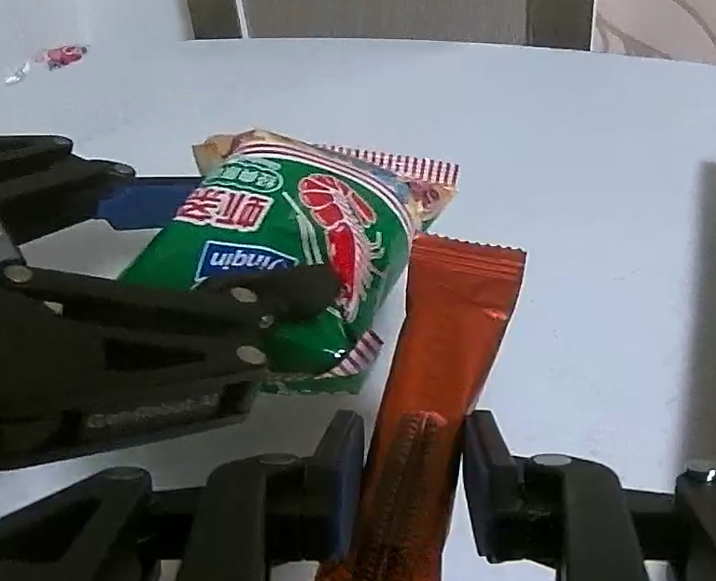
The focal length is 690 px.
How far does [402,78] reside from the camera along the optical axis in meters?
0.477

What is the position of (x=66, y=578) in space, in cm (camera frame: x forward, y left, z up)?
(6.4, 3.0, -3.0)

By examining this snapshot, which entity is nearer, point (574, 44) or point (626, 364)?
point (626, 364)

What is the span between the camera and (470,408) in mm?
149

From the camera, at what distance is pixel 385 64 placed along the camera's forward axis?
1.620 ft

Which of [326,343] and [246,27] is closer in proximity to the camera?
[326,343]

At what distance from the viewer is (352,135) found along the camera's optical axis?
434 mm

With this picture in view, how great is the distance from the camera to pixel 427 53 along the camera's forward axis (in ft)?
1.640

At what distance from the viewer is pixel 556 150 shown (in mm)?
402

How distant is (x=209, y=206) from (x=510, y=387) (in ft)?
0.486

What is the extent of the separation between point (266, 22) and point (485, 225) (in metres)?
0.376

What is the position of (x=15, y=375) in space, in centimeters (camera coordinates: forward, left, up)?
(13.5, 7.2, -1.8)

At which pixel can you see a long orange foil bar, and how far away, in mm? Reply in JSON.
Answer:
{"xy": [416, 427], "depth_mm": 144}

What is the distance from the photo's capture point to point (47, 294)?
0.162m

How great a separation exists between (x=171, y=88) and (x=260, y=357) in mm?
390

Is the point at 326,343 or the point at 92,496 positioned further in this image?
the point at 326,343

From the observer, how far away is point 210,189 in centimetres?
22.6

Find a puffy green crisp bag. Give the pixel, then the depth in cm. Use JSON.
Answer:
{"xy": [295, 259], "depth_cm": 21.8}
